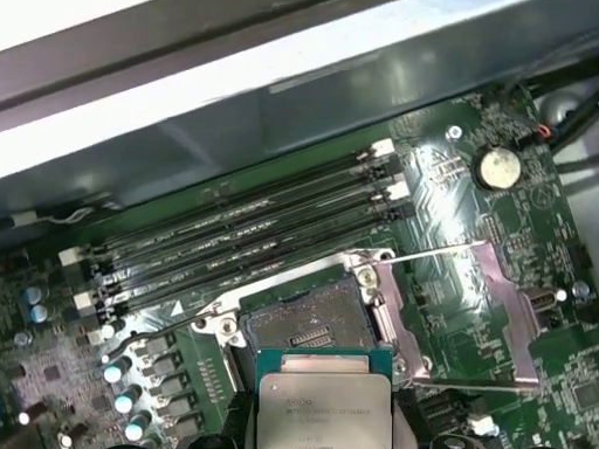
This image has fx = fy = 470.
the spot at pixel (81, 384)/the cpu at (322, 430) closer to camera: the cpu at (322, 430)
the spot at pixel (41, 201)/the open socket at (301, 331) closer to camera: the spot at pixel (41, 201)
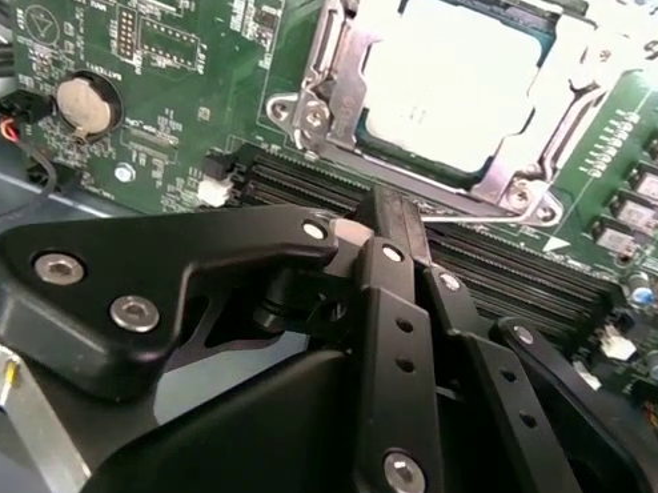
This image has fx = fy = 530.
the cpu at (456, 76)/the spot at pixel (530, 428) closer to camera: the spot at pixel (530, 428)
the spot at pixel (378, 211)/the spot at pixel (434, 208) closer to camera: the spot at pixel (378, 211)
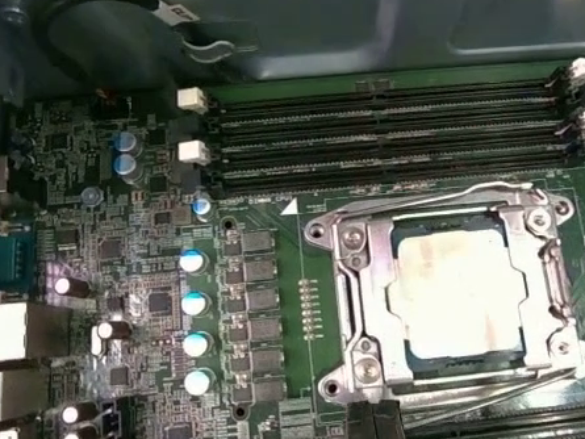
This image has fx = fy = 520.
the spot at pixel (88, 138)/the spot at pixel (397, 419) closer to camera: the spot at pixel (397, 419)
